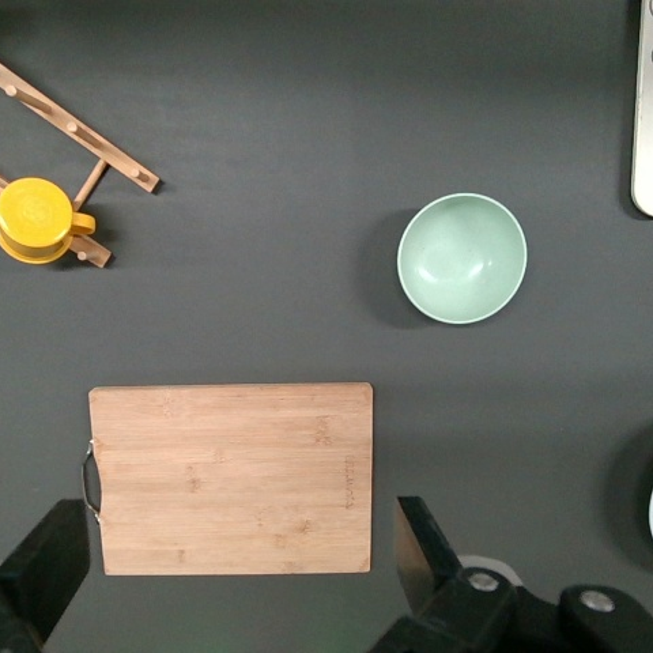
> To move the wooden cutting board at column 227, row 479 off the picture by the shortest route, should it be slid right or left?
left
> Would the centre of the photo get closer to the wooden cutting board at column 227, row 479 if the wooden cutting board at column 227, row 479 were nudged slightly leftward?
no
